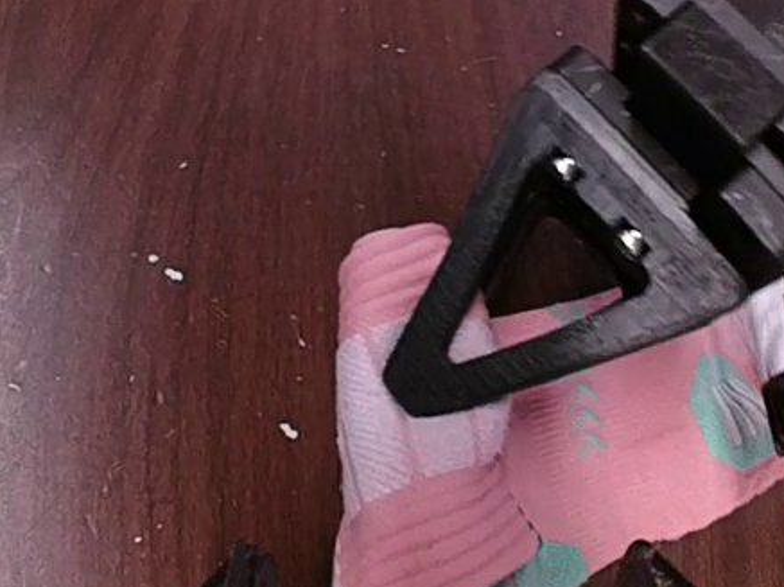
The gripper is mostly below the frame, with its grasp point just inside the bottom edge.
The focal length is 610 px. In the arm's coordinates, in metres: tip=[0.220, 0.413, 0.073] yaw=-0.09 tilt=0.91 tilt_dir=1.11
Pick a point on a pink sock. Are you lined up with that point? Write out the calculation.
Pink sock: at (481, 514)
Going straight down, the gripper lands at: (391, 564)
Offset right in the image ~ 0.021 m
Offset up in the image ~ 0.011 m
Image right, in the arm's axes = (cos(yaw), sin(yaw)) = (cos(-0.09), sin(-0.09)) = (0.996, -0.090)
Image up, in the arm's axes = (-sin(yaw), cos(yaw)) = (0.090, 0.996)
Move = offset right * image right + offset up * image up = 0.021 * (0.996, -0.090) + 0.011 * (0.090, 0.996) = (0.022, 0.009) m
Goal = tip + move = (0.220, 0.413) + (0.022, 0.009) = (0.242, 0.422) m
Length of the move = sqrt(0.022**2 + 0.009**2) = 0.024 m
Lined up (within 0.02 m)? 0.024 >= 0.02, so no
